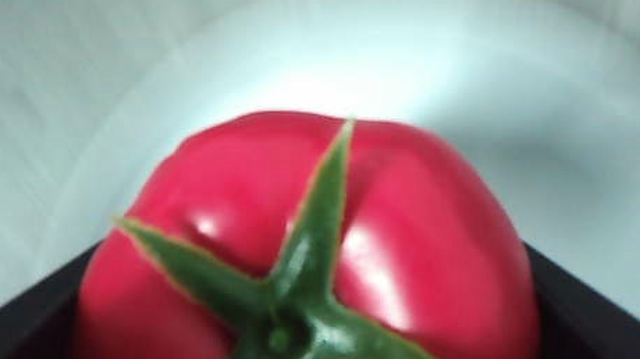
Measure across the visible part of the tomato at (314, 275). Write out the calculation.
Actual span ≈ 6.6 cm
Edges: (85, 275), (529, 275)
Span in the image = 529 - 85 = 444 px
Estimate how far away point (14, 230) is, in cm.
20.5
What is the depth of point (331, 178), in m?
0.09
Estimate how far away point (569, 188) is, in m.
0.16
